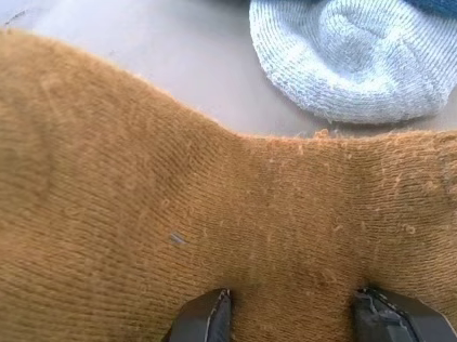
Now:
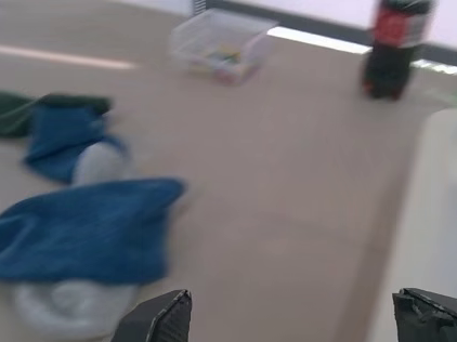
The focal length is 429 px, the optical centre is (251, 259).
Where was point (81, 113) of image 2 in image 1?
out of view
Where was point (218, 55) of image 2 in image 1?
out of view
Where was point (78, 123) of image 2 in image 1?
out of view
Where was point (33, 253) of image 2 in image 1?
out of view
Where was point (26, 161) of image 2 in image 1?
out of view
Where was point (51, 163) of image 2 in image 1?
out of view
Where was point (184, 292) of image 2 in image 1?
on the gripper
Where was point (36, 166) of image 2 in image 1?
out of view
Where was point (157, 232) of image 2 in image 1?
out of view
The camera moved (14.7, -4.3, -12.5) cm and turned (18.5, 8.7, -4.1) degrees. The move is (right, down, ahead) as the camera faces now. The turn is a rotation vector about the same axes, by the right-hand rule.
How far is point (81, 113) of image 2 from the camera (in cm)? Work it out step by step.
In image 1: out of view, so can't triangulate
Depth by eye ≈ 38.8 cm
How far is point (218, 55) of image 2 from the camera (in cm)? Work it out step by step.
In image 1: out of view, so can't triangulate
Depth by eye ≈ 55.2 cm
